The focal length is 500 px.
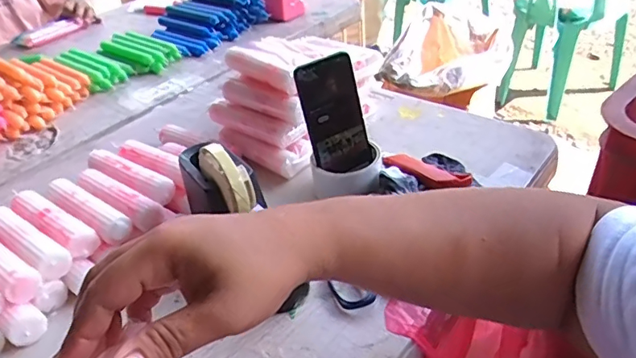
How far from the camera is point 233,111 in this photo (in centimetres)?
70.9

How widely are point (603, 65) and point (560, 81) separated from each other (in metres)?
0.363

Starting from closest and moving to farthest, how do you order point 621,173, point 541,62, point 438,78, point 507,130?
point 621,173, point 507,130, point 438,78, point 541,62

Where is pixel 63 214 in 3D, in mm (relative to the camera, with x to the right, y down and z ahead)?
(-280, 39, 553)

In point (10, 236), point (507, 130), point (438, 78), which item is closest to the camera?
point (10, 236)

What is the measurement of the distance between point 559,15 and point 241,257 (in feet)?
6.872

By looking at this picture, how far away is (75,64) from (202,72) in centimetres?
23.4

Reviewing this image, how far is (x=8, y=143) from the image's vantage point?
80.1 centimetres

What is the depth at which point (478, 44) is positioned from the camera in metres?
1.464

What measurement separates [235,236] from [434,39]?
1442 millimetres

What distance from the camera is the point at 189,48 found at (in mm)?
1024

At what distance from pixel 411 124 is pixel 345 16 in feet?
1.704

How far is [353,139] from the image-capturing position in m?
0.618

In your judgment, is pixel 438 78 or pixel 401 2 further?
pixel 401 2

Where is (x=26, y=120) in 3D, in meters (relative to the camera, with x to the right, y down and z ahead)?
(-0.482, -0.097, 0.835)

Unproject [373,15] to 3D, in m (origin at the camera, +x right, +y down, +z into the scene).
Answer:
(0.304, -0.885, 2.737)

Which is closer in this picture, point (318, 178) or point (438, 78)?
point (318, 178)

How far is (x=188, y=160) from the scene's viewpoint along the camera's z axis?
1.754 ft

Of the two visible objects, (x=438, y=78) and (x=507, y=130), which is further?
(x=438, y=78)

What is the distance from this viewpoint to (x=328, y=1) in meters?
1.303

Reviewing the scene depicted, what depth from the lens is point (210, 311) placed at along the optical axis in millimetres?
228

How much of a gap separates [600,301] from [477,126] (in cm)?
46.8

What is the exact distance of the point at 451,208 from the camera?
12.18 inches
